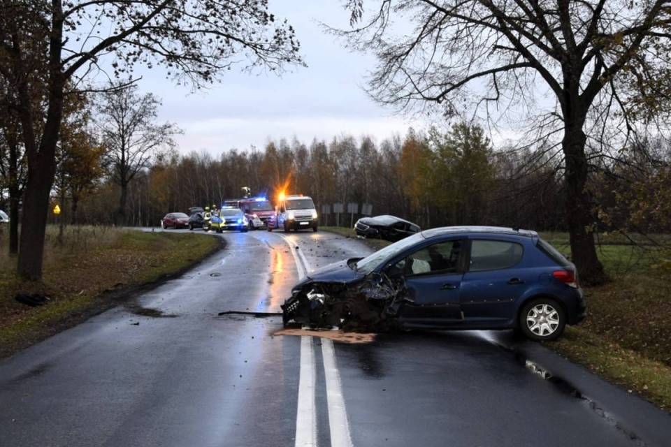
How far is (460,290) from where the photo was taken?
896cm

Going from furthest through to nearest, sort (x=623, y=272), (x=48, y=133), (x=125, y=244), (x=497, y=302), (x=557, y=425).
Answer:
(x=125, y=244) > (x=623, y=272) > (x=48, y=133) > (x=497, y=302) > (x=557, y=425)

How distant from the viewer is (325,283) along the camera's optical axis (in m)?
9.48

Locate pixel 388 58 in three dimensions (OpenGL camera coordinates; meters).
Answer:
(1.36, 4.20, -16.72)

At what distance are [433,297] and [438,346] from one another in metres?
0.76

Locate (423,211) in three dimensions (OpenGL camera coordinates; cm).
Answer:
(935, 129, -6950)

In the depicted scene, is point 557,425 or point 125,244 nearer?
point 557,425

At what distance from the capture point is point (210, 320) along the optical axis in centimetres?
1045

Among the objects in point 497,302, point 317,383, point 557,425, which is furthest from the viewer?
point 497,302

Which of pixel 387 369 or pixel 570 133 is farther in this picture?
pixel 570 133

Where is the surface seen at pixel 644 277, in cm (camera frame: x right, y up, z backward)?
(789, -138, -1678)

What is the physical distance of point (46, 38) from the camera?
1249 cm

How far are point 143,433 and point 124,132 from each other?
54.0 meters

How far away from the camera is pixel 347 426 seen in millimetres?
5113

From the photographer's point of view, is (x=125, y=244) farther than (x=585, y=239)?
Yes

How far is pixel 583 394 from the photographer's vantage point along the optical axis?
20.6 feet

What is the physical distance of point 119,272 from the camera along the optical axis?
19.3m

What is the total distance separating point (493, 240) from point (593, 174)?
7.40 metres

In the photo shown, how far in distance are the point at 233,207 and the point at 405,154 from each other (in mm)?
33186

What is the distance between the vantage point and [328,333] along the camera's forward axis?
916 cm

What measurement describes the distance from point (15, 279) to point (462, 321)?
1027 cm

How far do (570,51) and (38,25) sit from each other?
35.6 feet

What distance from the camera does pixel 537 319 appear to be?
29.4 ft
